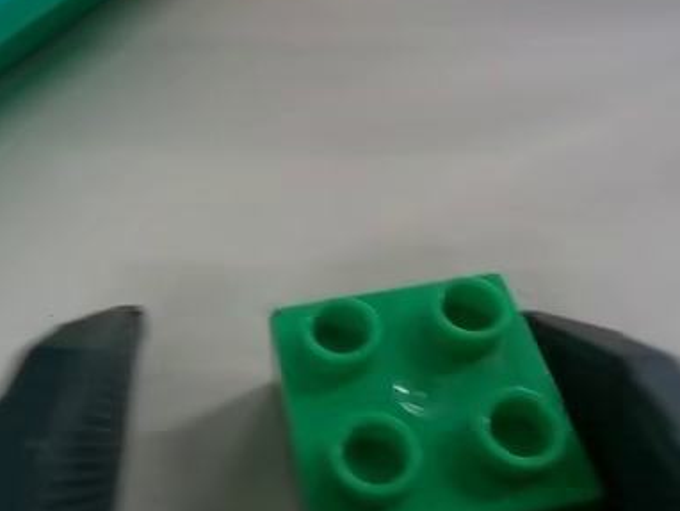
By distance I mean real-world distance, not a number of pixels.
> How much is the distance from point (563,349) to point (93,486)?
0.058 metres
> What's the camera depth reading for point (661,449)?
0.069 metres
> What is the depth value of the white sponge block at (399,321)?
I can't spot any white sponge block.
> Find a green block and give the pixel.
(433,428)
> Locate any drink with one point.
I don't see any drink in this image.
